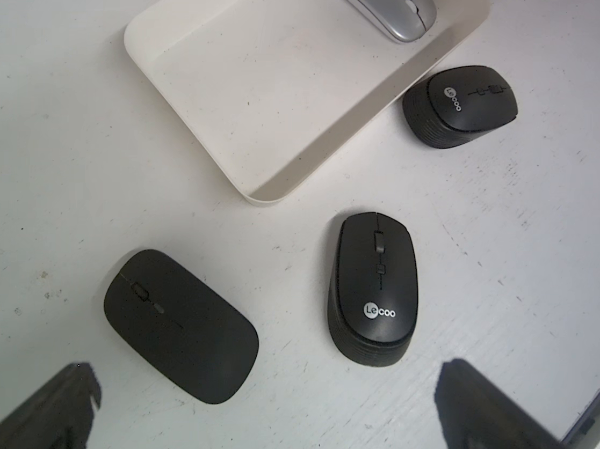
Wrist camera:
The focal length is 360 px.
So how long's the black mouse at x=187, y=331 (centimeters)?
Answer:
11.0 cm.
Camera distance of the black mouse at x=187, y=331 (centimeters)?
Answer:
23.9 cm.
